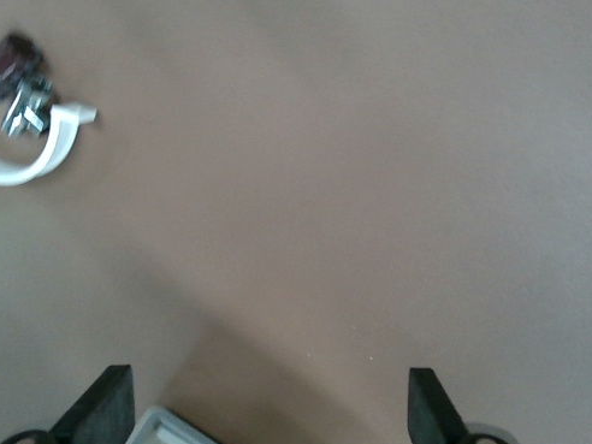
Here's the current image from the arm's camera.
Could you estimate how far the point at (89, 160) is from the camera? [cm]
Roughly 41.7 centimetres from the viewpoint.

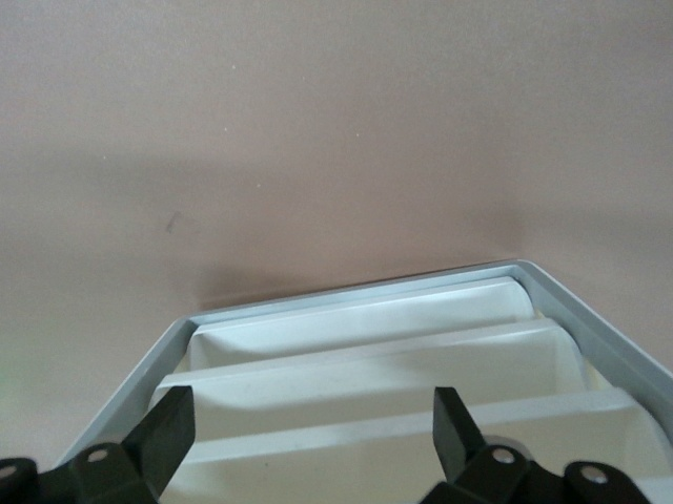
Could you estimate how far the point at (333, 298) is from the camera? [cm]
Roughly 32.2 centimetres from the viewpoint.

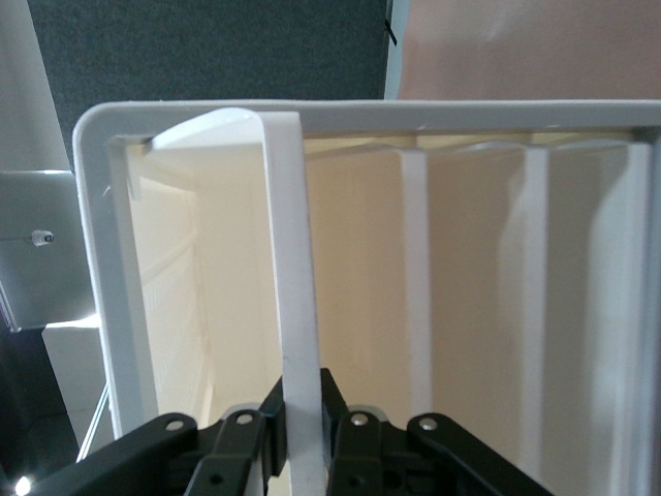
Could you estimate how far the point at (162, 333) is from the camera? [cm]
Roughly 21.1 centimetres from the viewpoint.

